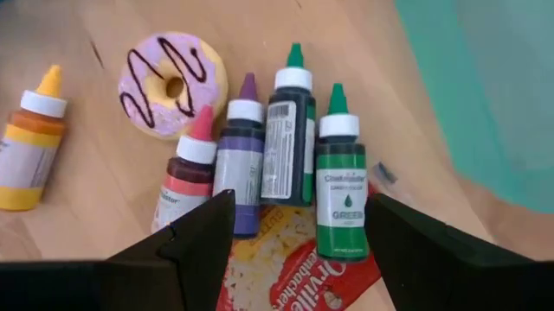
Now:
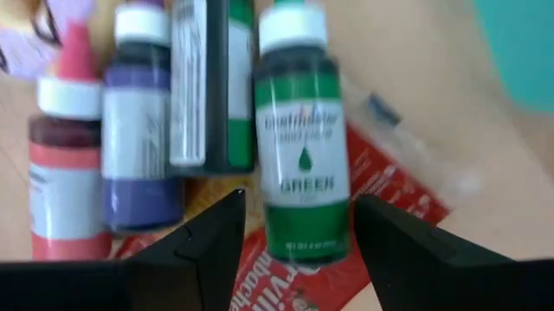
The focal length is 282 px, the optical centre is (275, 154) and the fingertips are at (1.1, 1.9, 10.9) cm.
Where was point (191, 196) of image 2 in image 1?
[261, 218]
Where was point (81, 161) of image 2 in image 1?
[199, 190]
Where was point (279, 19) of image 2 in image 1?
[333, 120]
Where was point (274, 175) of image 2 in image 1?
[328, 208]
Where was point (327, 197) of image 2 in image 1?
[359, 223]
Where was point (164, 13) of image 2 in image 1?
[262, 107]
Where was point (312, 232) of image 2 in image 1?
[350, 243]
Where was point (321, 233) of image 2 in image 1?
[355, 244]
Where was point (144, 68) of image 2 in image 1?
[248, 138]
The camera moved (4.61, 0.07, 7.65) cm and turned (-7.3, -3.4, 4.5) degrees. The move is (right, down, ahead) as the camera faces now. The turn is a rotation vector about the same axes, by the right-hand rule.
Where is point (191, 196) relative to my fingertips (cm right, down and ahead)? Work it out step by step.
In image 1: (261, 218)
Lens distortion: small
Without the rotation = (261, 218) rotated by (7.3, 3.4, -4.5) degrees = (281, 181)
Parallax in x = 281 - 191 = 90 px
Pixels from centre = 281 - 275 = 6 px
Depth = (focal length * move right - pixels from centre * move ahead) / parallax = (282 * 4.61 - 6 * 7.65) / 90 = (1300.02 - 45.9) / 90 = 1254.12 / 90 = 13.9 cm
Right of the camera = (x - centre x) * depth / focal length = (191 - 275) * 13.9 / 282 = -4.1 cm
Down from the camera = (y - centre y) * depth / focal length = (196 - 154) * 13.9 / 282 = 2.1 cm
From the fingertips = (right, down, depth) - fingertips = (-4.1, 2.1, 13.9) - (1.1, 1.9, 10.9) = (-5.2, 0.2, 3.0) cm
Between the fingers? no
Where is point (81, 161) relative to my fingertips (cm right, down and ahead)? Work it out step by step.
In image 1: (199, 190)
Lens distortion: small
Without the rotation = (199, 190) rotated by (7.3, 3.4, -4.5) degrees = (219, 159)
Parallax in x = 219 - 81 = 138 px
Pixels from centre = 219 - 275 = -56 px
Depth = (focal length * move right - pixels from centre * move ahead) / parallax = (282 * 4.61 - (-56) * 7.65) / 138 = (1300.02 - (-428.4)) / 138 = 1728.42 / 138 = 12.5 cm
Right of the camera = (x - centre x) * depth / focal length = (81 - 275) * 12.5 / 282 = -8.6 cm
Down from the camera = (y - centre y) * depth / focal length = (161 - 154) * 12.5 / 282 = 0.3 cm
From the fingertips = (right, down, depth) - fingertips = (-8.6, 0.3, 12.5) - (1.1, 1.9, 10.9) = (-9.7, -1.6, 1.6) cm
Between the fingers? no
